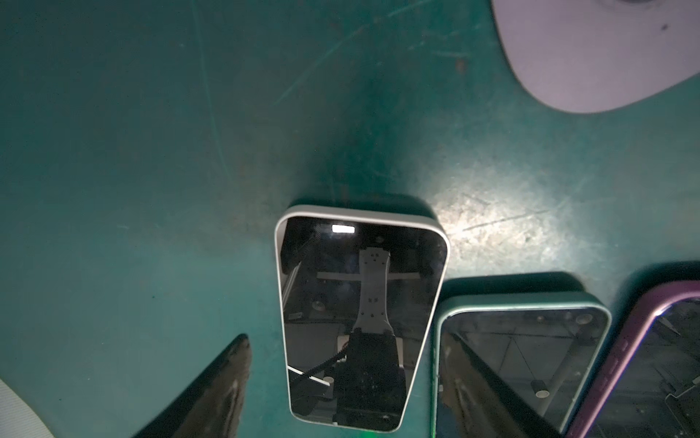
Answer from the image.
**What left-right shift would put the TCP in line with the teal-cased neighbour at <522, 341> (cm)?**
9 cm right

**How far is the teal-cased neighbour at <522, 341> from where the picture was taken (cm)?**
Around 12 cm

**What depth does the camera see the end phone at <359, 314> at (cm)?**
Around 12 cm

